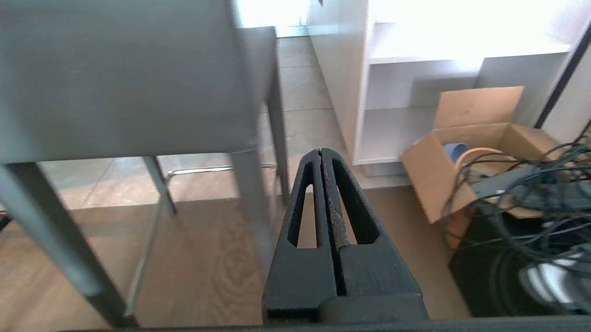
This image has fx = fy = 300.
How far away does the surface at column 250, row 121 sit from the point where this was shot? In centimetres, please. 34.4 centimetres
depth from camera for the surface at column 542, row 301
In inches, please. 18.2 inches
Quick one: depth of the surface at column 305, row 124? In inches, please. 54.8 inches
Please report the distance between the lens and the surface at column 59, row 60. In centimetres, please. 28.8 centimetres
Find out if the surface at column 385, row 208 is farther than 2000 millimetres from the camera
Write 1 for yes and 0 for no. 0
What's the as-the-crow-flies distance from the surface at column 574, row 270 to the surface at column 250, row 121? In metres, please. 0.532 metres
